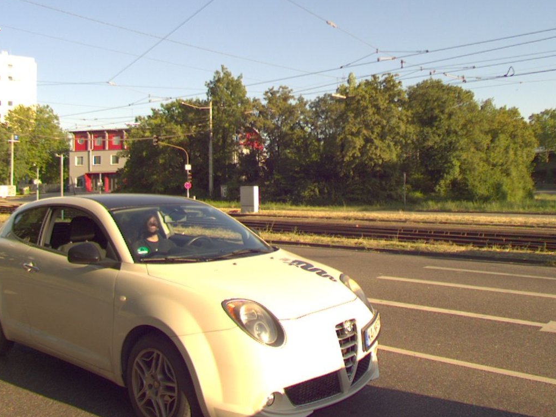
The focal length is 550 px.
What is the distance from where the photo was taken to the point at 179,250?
5176 millimetres

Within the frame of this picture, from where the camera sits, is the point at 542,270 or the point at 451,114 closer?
the point at 542,270

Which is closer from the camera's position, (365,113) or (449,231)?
(449,231)

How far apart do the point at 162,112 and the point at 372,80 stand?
1203 inches

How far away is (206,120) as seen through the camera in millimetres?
63628

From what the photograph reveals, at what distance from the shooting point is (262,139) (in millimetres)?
53604

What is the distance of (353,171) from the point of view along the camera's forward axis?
51605mm

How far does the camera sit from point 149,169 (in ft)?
226

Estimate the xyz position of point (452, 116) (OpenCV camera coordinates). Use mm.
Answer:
(15543, -7998, 48774)

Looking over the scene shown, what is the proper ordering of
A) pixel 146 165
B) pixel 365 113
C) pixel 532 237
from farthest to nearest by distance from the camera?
pixel 146 165 > pixel 365 113 > pixel 532 237

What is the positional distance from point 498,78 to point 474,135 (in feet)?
93.9

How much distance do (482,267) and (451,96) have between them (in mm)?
38652

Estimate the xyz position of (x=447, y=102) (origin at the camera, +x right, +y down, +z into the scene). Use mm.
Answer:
(14111, -8614, 45403)

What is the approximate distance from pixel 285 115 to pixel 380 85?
402 inches

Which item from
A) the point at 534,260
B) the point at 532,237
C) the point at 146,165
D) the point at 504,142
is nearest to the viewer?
the point at 534,260

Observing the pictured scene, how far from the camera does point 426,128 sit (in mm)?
47745

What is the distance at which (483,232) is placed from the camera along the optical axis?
775 inches

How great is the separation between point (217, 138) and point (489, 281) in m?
54.5

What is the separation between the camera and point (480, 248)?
1425cm

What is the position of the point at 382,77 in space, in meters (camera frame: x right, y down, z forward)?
(8.97, -10.96, 46.47)

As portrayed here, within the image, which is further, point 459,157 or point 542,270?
point 459,157

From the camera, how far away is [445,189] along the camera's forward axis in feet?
161

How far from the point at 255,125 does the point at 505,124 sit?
27115 millimetres
